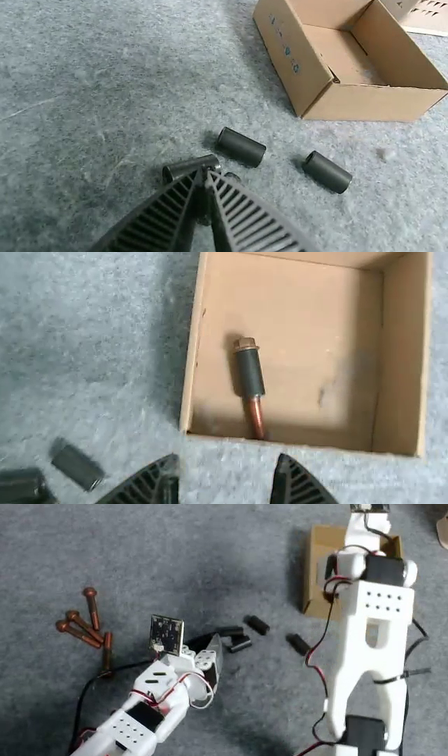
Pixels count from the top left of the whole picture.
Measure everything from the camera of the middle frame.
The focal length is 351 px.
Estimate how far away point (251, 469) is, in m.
0.262
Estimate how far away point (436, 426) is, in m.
0.272
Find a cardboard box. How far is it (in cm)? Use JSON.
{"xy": [307, 367], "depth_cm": 27.2}
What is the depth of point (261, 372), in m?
0.269
